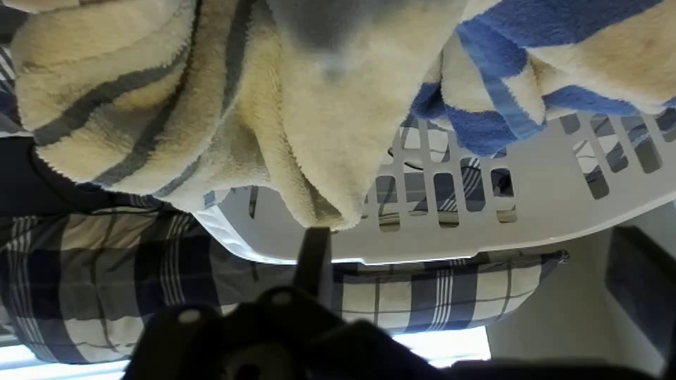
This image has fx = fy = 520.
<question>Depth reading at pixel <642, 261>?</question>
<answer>13 centimeters</answer>
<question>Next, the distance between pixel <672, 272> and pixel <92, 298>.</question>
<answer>95 centimeters</answer>
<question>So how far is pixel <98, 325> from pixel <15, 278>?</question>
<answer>16 centimeters</answer>
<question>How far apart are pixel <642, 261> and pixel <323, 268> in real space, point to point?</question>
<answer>9 centimeters</answer>
